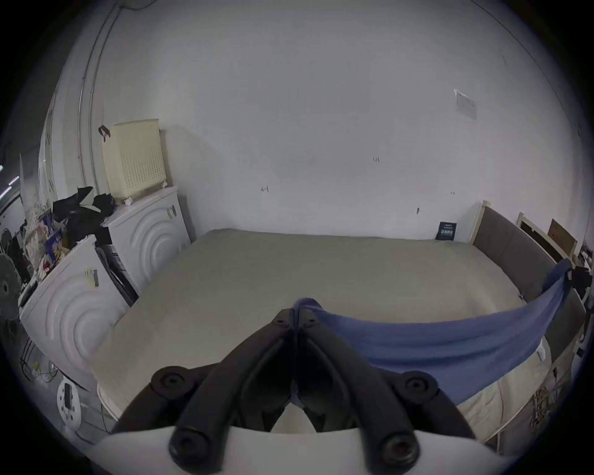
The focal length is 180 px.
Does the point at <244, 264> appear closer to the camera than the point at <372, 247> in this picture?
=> Yes
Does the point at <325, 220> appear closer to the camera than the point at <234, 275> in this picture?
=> No
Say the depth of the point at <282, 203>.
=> 105.5 cm
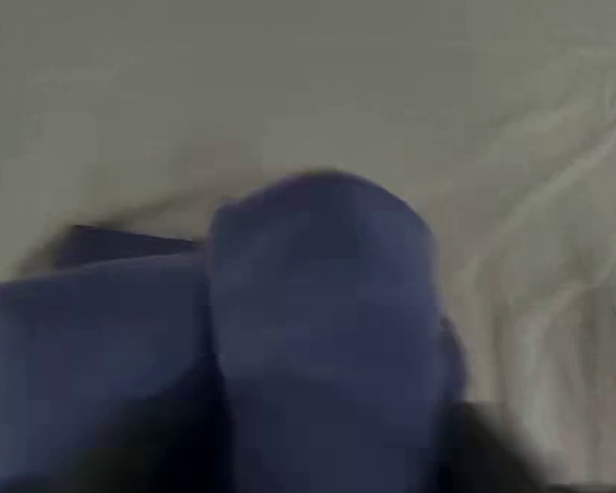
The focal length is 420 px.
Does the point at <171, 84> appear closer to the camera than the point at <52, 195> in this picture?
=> No
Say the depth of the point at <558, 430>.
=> 22.0 cm
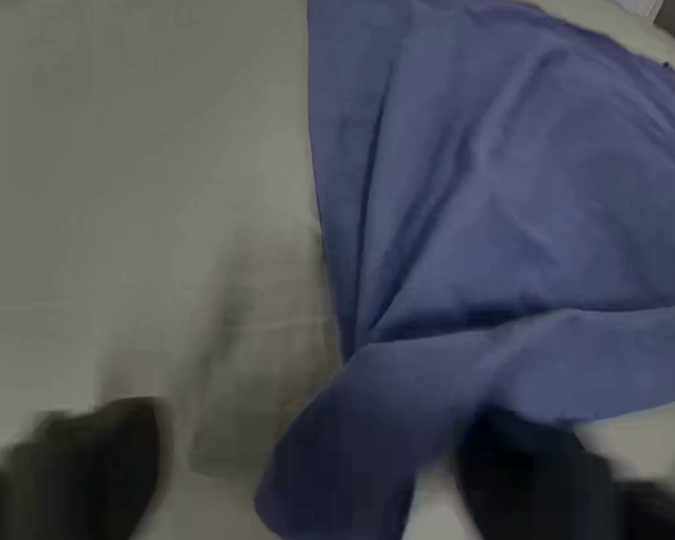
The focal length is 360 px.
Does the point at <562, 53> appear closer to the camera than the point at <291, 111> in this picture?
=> No
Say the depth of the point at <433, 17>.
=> 27.3 cm
